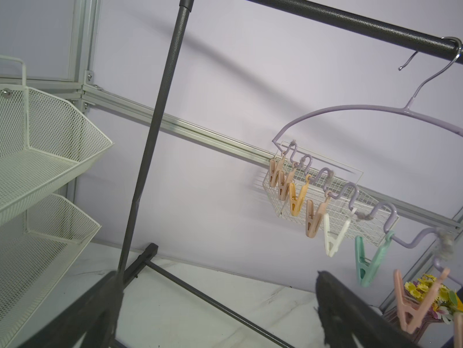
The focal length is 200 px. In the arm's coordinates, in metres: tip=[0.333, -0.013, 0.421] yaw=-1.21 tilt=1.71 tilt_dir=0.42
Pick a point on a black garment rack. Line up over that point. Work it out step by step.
Black garment rack: at (344, 18)
Where the gripper would land: below the picture
Error right in the picture ≈ 0.092 m
Error up in the picture ≈ 0.223 m
Picture right, in the arm's axes = (cos(yaw), sin(yaw)) = (cos(-1.21), sin(-1.21)) = (0.353, -0.936)
Picture up, in the arm's axes = (-sin(yaw), cos(yaw)) = (0.936, 0.353)
Move = error right × picture right + error up × picture up = 0.092 × (0.353, -0.936) + 0.223 × (0.936, 0.353) = (0.241, -0.007) m
New position = tip + move = (0.333, -0.013) + (0.241, -0.007) = (0.574, -0.020) m
Distance to move = √(0.241² + (-0.007)²) = 0.241 m
Already lined up (within 0.02 m)? 0.241 ≥ 0.02, so no
